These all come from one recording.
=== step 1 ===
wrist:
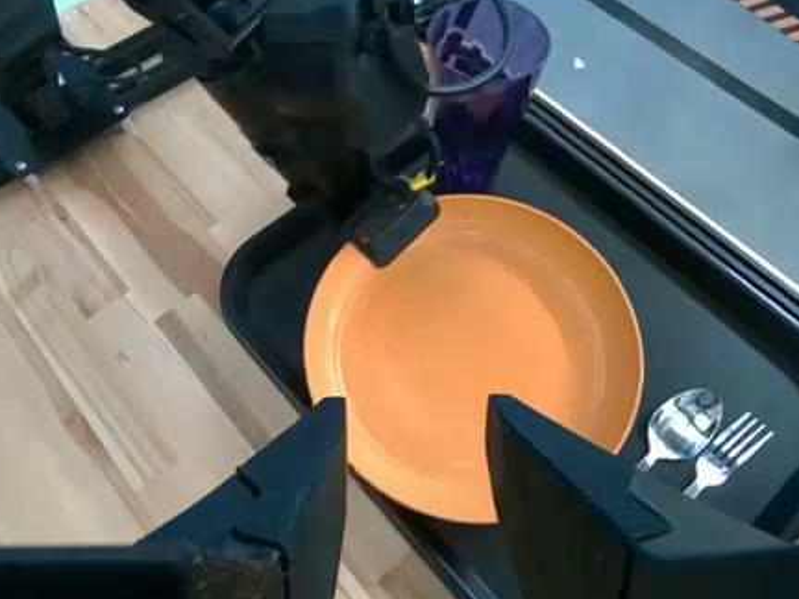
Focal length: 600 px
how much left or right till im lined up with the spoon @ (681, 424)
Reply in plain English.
About 9.4 inches right.
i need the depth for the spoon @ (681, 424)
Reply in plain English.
About 18.5 inches from the camera.
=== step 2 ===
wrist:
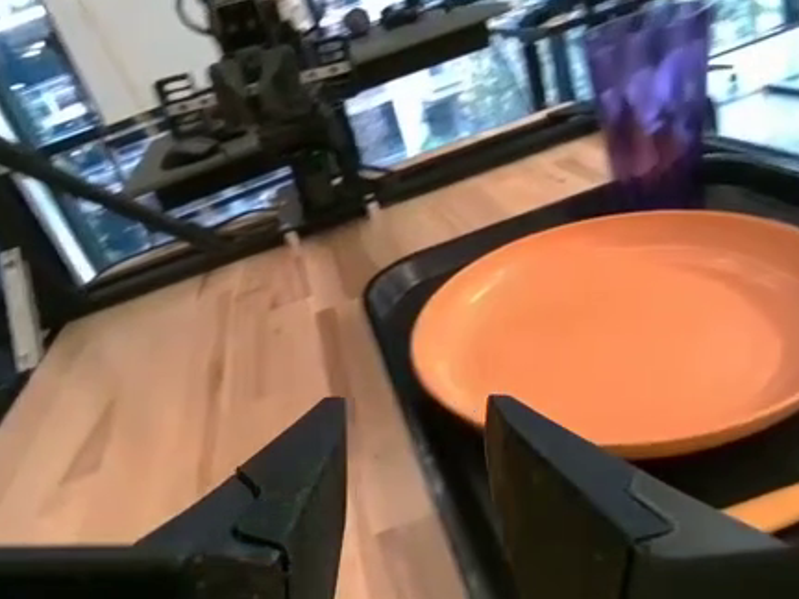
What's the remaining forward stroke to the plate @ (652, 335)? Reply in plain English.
About 10.1 inches along the axis.
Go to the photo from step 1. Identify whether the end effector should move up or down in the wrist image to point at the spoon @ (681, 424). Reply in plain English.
Down.
